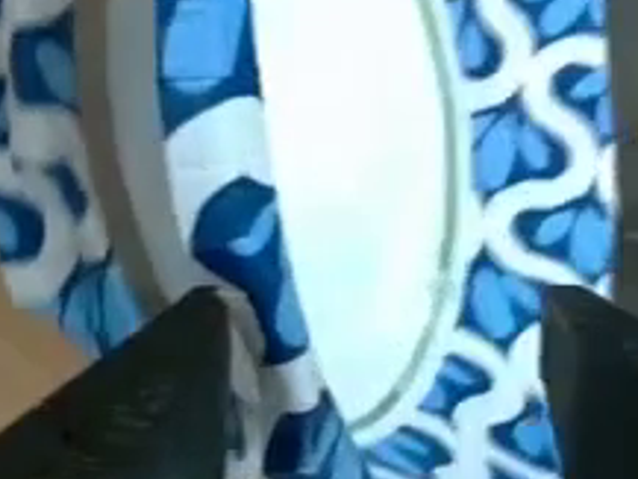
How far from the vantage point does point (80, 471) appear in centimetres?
6.5

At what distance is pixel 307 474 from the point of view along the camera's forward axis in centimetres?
11.6

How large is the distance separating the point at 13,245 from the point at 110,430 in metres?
0.070

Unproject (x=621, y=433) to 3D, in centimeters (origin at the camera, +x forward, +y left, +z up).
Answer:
(8.8, -2.7, -1.7)

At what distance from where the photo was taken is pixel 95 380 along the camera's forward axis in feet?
0.264

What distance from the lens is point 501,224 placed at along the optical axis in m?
0.225

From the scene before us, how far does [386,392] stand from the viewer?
0.206 m

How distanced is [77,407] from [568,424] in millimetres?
51

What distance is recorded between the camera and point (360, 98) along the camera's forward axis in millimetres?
197

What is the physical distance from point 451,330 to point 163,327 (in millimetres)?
135

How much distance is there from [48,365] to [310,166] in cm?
6.7

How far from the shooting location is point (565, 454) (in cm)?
10.1

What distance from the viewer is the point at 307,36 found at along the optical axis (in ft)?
0.605

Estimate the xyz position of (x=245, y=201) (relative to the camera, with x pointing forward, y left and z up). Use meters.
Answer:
(0.101, 0.008, 0.004)

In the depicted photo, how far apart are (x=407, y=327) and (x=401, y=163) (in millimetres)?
36

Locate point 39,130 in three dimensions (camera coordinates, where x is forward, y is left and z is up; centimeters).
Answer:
(12.4, 3.7, 1.4)

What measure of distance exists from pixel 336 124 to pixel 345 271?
1.20 inches

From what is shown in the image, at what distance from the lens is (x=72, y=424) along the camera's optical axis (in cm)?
7.2
